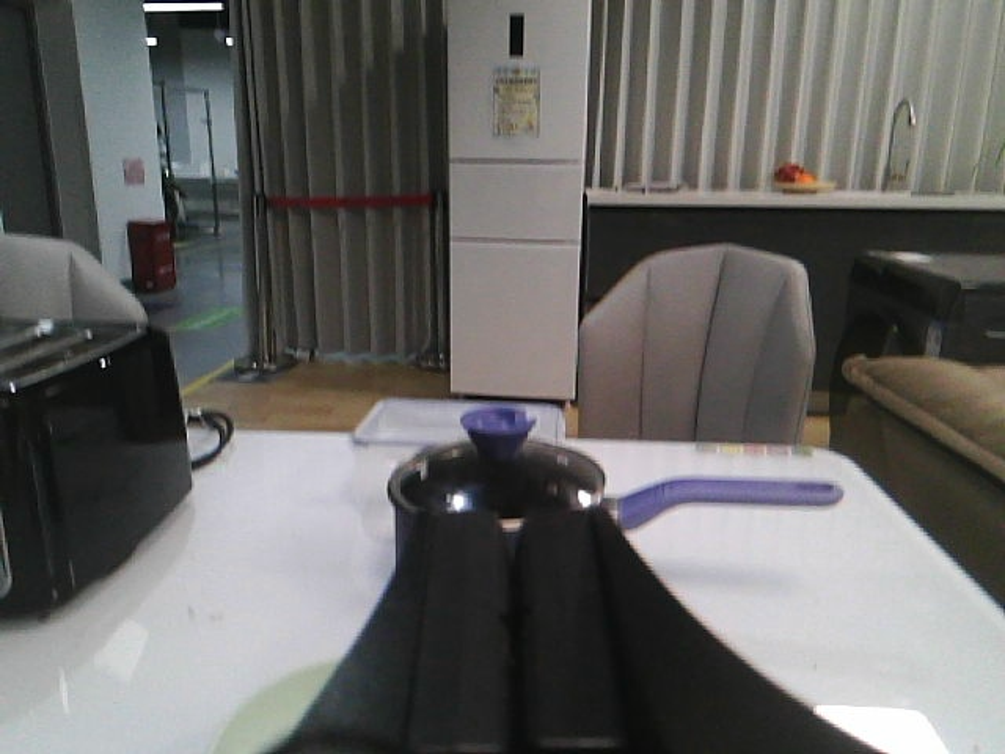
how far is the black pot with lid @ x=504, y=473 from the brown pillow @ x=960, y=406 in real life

Roughly 1140mm.

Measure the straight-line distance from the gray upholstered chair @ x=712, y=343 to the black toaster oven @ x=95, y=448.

Roughly 1328mm.

